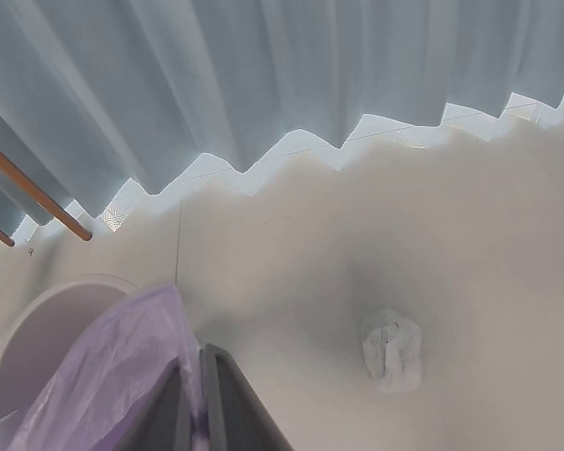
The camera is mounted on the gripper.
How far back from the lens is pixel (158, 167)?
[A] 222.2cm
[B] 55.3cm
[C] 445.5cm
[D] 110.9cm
B
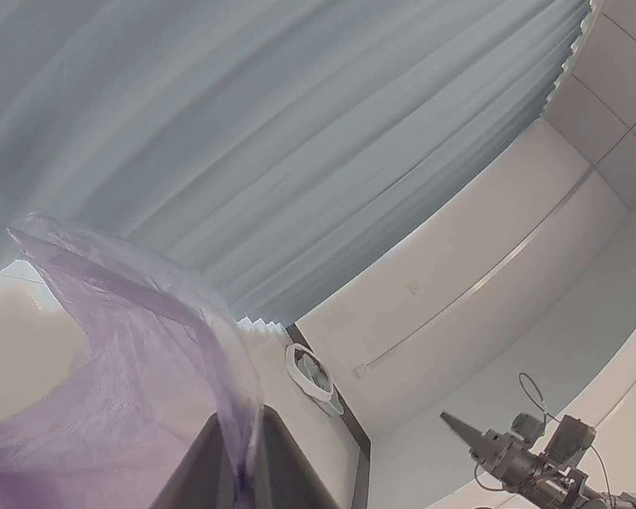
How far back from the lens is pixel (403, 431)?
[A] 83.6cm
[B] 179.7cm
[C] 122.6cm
B
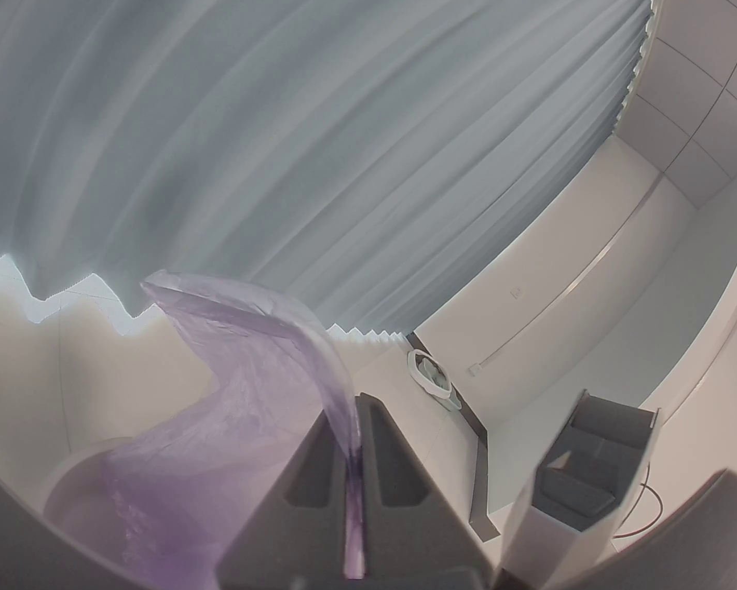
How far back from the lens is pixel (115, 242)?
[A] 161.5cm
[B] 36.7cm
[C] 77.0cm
B
